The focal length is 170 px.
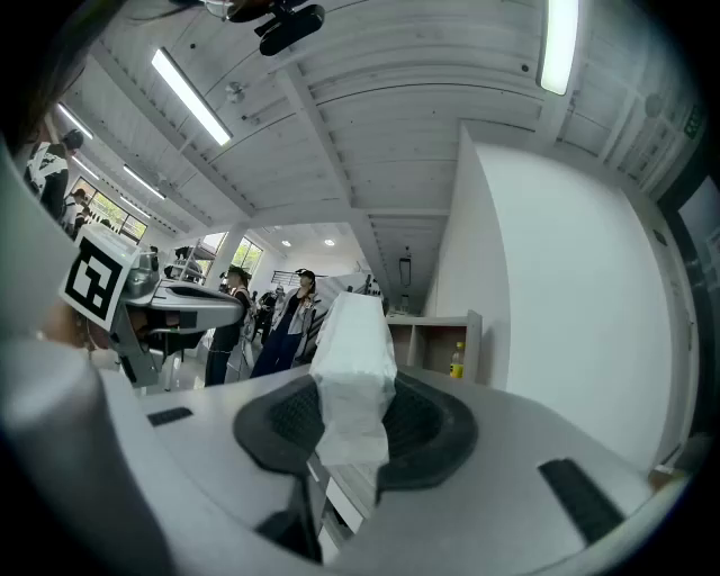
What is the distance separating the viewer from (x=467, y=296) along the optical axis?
978mm

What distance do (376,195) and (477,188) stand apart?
4.576ft

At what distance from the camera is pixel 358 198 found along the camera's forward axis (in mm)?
2130

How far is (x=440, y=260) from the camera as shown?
2513mm

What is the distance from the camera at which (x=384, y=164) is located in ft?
5.21

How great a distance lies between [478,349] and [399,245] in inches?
102.75

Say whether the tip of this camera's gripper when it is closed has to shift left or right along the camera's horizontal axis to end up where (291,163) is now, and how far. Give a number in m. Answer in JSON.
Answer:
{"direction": "left", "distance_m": 0.817}

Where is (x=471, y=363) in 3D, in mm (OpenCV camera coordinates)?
(389, 282, 493)

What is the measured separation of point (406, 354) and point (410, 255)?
8.510ft

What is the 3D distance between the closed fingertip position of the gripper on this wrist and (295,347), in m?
2.04

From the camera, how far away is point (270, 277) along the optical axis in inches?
235.26

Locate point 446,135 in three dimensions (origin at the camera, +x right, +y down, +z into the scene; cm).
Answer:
(76.3, -130.2, 112.1)

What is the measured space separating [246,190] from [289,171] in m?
1.04

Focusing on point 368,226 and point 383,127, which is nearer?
point 383,127

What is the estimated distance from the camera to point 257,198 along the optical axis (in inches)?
96.39

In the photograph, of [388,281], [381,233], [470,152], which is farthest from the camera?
[388,281]

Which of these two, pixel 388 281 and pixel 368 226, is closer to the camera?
pixel 368 226

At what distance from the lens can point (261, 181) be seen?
207.0cm

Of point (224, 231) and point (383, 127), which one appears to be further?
point (224, 231)

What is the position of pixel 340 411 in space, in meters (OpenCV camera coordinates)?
(-0.012, 0.077, 0.087)

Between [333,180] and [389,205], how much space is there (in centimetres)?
73.5

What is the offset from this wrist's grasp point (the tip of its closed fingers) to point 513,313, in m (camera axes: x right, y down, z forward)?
(0.522, 0.050, 0.343)

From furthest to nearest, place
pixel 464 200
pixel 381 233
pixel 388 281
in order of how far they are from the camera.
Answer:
pixel 388 281 → pixel 381 233 → pixel 464 200

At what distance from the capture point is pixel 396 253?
3.23m

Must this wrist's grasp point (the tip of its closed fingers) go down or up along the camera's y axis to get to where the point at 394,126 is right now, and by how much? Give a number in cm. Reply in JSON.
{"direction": "up", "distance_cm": 144.5}

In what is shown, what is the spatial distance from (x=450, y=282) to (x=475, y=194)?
0.91 metres

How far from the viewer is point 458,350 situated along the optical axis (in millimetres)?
577
